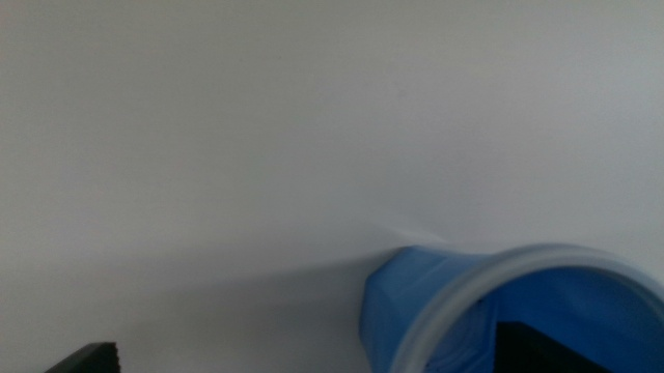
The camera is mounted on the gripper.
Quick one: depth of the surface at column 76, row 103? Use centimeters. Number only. 15.1
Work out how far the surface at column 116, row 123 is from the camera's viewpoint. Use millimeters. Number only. 153
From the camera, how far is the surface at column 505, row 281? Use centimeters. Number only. 17.1
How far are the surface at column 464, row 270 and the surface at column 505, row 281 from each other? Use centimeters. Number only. 1.6
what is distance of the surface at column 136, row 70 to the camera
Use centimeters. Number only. 15.3
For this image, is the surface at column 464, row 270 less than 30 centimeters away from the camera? Yep.
